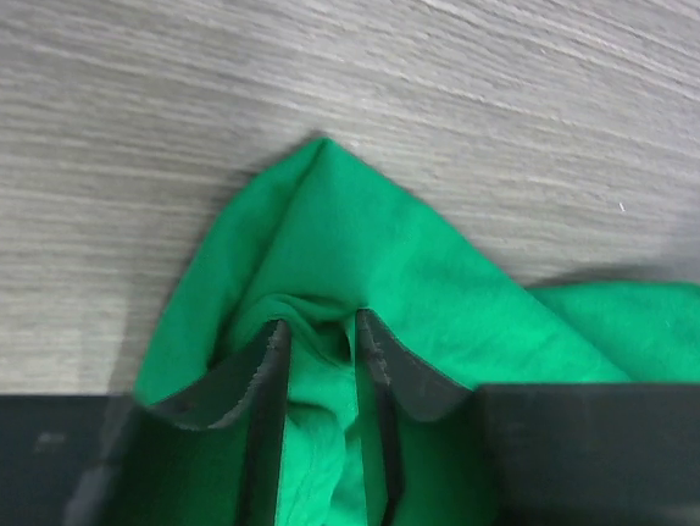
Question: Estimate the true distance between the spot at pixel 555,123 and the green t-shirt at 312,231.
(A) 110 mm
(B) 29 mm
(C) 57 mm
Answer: A

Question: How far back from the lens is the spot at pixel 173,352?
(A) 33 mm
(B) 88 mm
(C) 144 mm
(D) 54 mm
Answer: C

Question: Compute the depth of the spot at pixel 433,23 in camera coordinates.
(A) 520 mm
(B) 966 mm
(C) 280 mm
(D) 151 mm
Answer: D

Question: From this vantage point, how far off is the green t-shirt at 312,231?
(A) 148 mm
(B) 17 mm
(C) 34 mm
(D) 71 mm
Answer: A

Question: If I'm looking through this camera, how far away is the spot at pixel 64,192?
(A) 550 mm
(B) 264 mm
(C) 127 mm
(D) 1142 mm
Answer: C

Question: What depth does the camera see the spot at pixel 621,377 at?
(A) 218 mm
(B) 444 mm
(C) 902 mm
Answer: A

